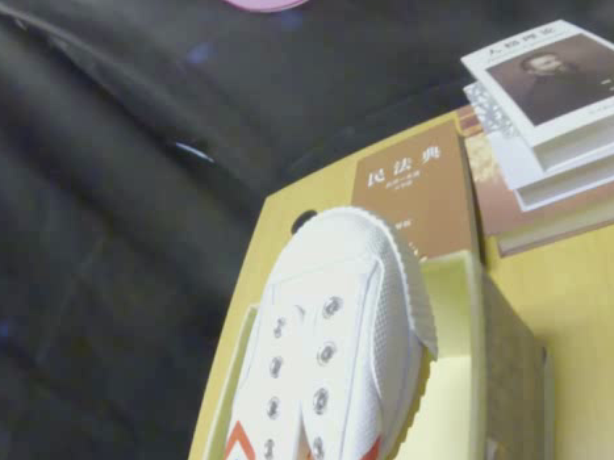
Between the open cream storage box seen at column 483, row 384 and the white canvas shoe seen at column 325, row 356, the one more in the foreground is the white canvas shoe.
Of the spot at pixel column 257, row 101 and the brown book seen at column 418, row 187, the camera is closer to the brown book seen at column 418, row 187.
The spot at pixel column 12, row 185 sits 0.695 meters from the camera.
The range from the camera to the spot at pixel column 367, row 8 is 0.693 meters.
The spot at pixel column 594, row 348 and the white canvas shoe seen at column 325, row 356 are 0.282 meters apart.
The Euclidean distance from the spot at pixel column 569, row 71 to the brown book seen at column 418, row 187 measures 0.246 meters.
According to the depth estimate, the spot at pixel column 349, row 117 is 0.890 meters from the camera.
